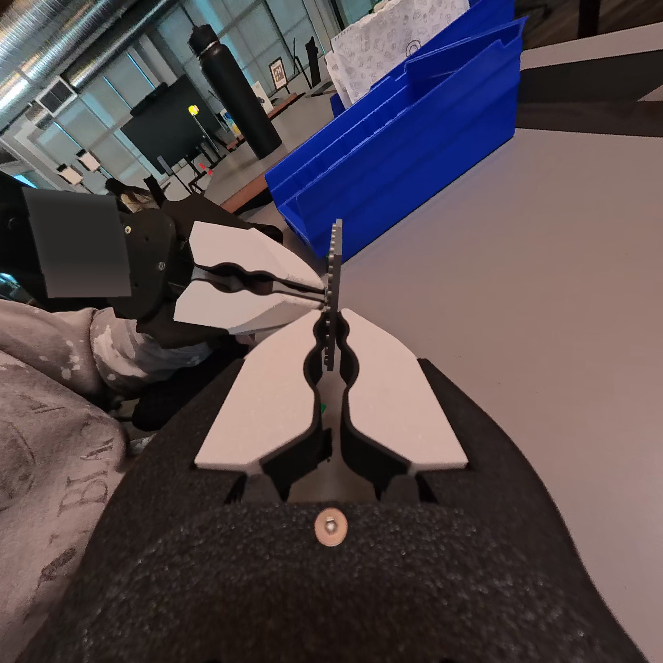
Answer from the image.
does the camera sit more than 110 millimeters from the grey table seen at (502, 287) yes
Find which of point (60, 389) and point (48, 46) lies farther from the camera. Point (48, 46), it's more distant.
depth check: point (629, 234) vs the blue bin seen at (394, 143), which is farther The blue bin seen at (394, 143) is more distant.
